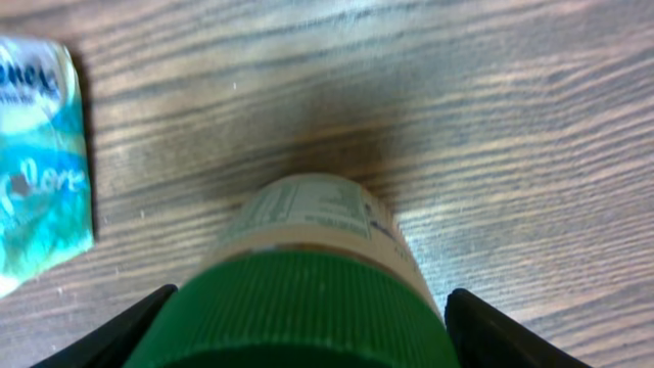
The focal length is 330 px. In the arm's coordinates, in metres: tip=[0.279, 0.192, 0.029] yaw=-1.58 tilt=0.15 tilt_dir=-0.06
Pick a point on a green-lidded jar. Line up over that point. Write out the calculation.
Green-lidded jar: at (345, 301)
Spot straight below the gripper: (323, 245)
Offset right in the image ≈ 0.004 m
Offset up in the image ≈ 0.024 m (measured parallel to the ground, though from here the point appears below the landing spot)
Image right, in the arm's axes = (cos(yaw), sin(yaw)) = (cos(-1.58), sin(-1.58)) = (-0.009, -1.000)
Image up, in the arm's axes = (-sin(yaw), cos(yaw)) = (1.000, -0.009)
Move = offset right × image right + offset up × image up = 0.004 × (-0.009, -1.000) + 0.024 × (1.000, -0.009) = (0.024, -0.004) m
New position = tip + move = (0.279, 0.192) + (0.024, -0.004) = (0.303, 0.188) m
Distance to move = √(0.024² + (-0.004)²) = 0.024 m
Lined up already (within 0.02 m)? 0.024 ≥ 0.02, so no
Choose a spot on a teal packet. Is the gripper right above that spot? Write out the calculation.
Teal packet: at (46, 229)
Spot straight below the gripper: (323, 245)
Offset right in the image ≈ -0.091 m
Offset up in the image ≈ 0.015 m
Image right, in the arm's axes = (cos(yaw), sin(yaw)) = (cos(-1.58), sin(-1.58)) = (-0.009, -1.000)
Image up, in the arm's axes = (-sin(yaw), cos(yaw)) = (1.000, -0.009)
Move = offset right × image right + offset up × image up = -0.091 × (-0.009, -1.000) + 0.015 × (1.000, -0.009) = (0.016, 0.091) m
New position = tip + move = (0.279, 0.192) + (0.016, 0.091) = (0.295, 0.283) m
Distance to move = √(0.016² + 0.091²) = 0.092 m
Lined up (within 0.02 m)? 0.092 ≥ 0.02, so no
